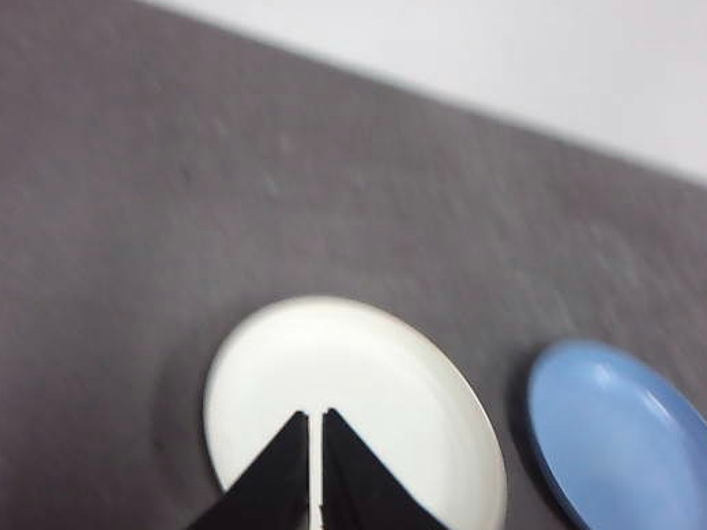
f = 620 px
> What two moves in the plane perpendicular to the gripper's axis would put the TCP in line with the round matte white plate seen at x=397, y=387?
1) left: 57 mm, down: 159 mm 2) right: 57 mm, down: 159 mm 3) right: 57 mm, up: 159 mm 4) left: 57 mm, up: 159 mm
2) right: 57 mm, down: 159 mm
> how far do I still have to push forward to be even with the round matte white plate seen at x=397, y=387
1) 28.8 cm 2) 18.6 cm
1) 28.8 cm
